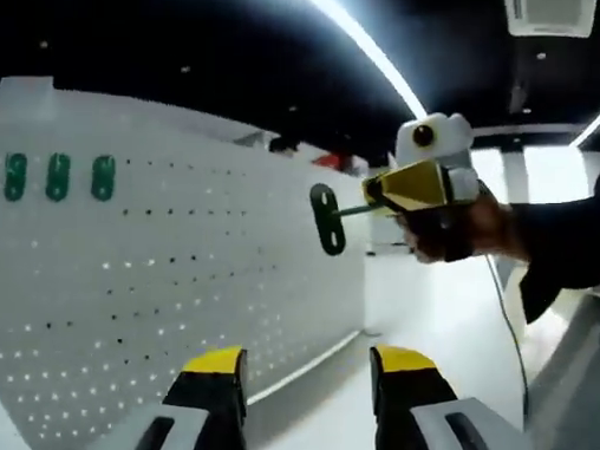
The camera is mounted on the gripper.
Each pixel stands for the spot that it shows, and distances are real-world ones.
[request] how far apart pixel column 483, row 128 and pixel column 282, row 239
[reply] 5.064 metres.
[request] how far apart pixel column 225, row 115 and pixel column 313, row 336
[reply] 3.199 metres.
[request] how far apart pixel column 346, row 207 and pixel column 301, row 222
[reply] 0.149 metres.
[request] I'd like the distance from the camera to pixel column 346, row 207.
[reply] 0.519 metres.
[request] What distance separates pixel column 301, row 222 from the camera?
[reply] 0.409 metres.
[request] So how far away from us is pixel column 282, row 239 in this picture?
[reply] 0.374 metres.
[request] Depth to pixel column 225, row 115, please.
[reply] 2.975 metres.
